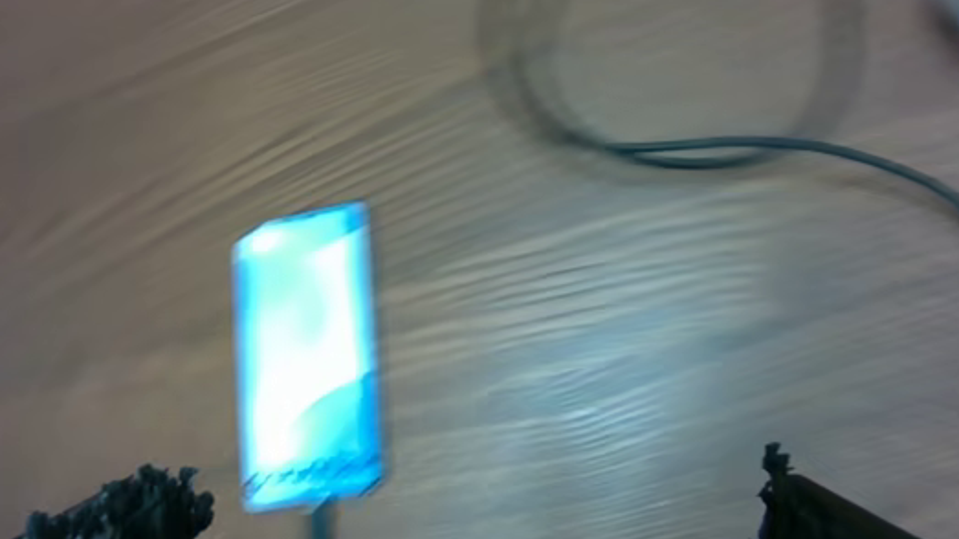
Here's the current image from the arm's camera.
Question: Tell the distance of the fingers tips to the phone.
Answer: It's 25.4 centimetres.

